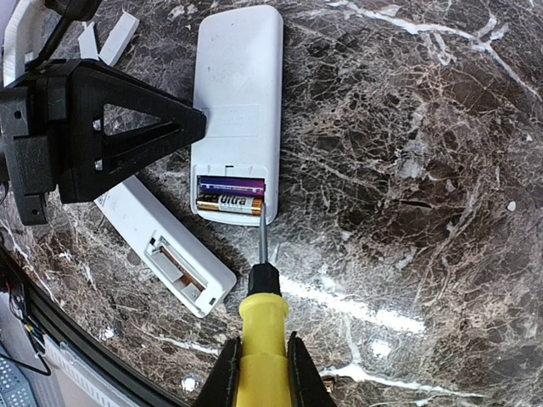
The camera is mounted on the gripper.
**how far is point column 338, row 287 from point column 361, row 395 in real life
A. 0.024 m
B. 0.086 m
C. 0.037 m
D. 0.056 m**
B

**Need depth of point column 401, row 36 from the camera.
A. 0.084 m
B. 0.135 m**
B

**For this image, is the camera closer to point column 361, row 395 or not, when compared with point column 35, row 280?
A. Yes
B. No**
A

**Which one is closer up, point column 158, row 393 or point column 338, row 287?
A. point column 338, row 287
B. point column 158, row 393**
A

**Point column 87, row 41 is how far from point column 178, row 342?
A. 1.916 m
B. 1.030 m
C. 0.298 m
D. 0.554 m**
C

**Less than 0.4 m between the lens and point column 178, row 342?
A. No
B. Yes**
B

**Can you tell how far point column 87, row 41 is from the camera?
A. 0.225 m
B. 0.481 m**
A

